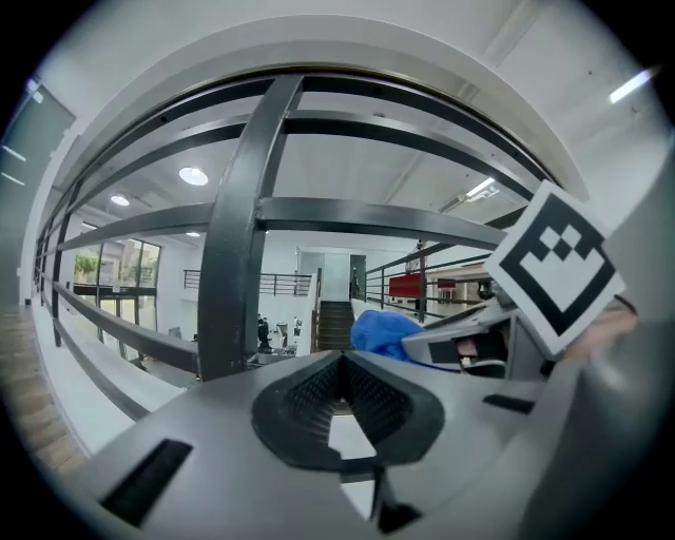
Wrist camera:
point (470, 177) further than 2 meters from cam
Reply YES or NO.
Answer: YES
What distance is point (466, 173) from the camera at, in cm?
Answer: Around 305.6 centimeters
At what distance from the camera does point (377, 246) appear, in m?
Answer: Around 6.726 meters
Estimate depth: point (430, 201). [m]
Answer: Around 4.703 meters
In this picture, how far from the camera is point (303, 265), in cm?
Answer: Around 810.2 centimeters
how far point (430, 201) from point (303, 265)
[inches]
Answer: Around 249.6 inches
